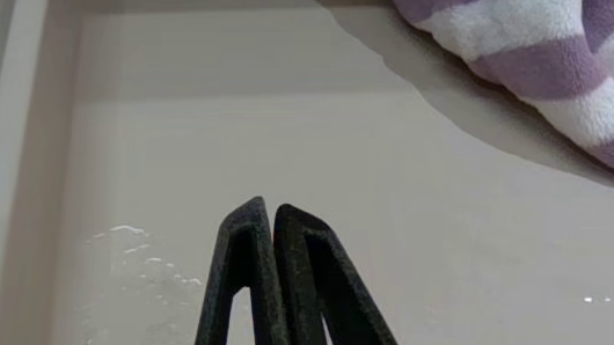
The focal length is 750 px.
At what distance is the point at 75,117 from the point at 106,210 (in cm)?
6.4

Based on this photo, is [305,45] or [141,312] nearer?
[141,312]

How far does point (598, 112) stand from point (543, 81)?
0.03m

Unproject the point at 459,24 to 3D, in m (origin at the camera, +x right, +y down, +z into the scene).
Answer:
(0.071, -0.069, 0.375)

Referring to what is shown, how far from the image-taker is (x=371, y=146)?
359 millimetres

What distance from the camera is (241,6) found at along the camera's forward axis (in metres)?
0.43

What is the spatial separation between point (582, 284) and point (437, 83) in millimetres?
130

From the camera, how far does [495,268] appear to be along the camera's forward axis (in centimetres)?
31.3

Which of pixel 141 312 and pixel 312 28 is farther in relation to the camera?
pixel 312 28

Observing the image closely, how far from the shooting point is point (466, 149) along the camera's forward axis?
361mm

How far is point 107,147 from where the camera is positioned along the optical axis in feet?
1.15

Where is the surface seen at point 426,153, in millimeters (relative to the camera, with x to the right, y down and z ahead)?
(54, -8, 358)

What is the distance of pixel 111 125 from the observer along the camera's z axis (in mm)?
361

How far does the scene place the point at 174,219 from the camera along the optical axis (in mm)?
322

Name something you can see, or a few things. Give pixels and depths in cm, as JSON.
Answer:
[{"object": "counter", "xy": [406, 305], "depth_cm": 29.8}]

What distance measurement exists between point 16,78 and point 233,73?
0.12m

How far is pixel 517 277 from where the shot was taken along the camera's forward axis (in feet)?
1.02
